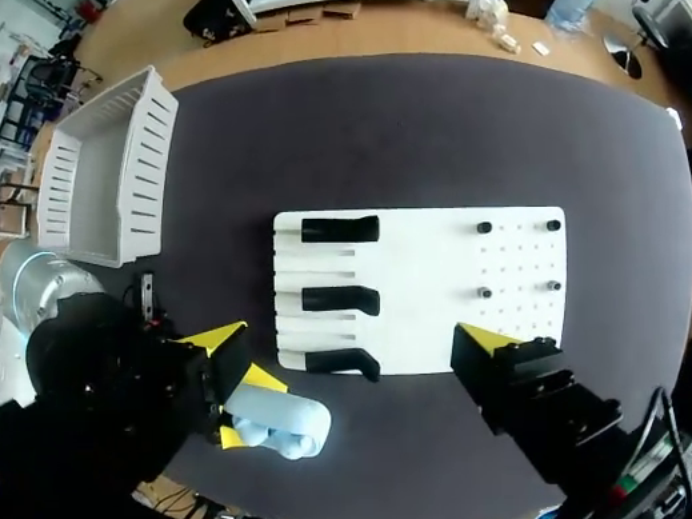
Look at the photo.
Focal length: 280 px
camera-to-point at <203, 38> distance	1.016 meters
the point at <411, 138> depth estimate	0.254 meters
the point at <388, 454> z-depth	0.268 meters
